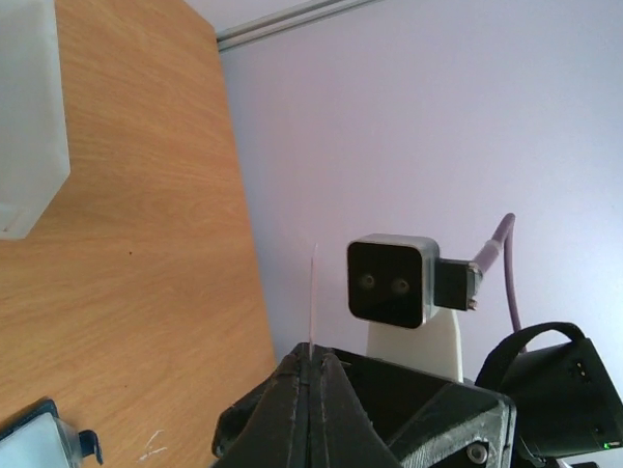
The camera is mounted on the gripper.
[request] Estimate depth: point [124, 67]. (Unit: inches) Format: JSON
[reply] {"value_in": 19.7}
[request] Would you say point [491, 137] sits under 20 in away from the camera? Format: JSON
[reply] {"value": false}
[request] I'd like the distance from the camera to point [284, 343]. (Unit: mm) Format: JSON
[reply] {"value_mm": 827}
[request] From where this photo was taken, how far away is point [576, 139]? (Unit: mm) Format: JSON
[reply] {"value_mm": 675}
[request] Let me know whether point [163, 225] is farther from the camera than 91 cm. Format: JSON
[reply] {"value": false}
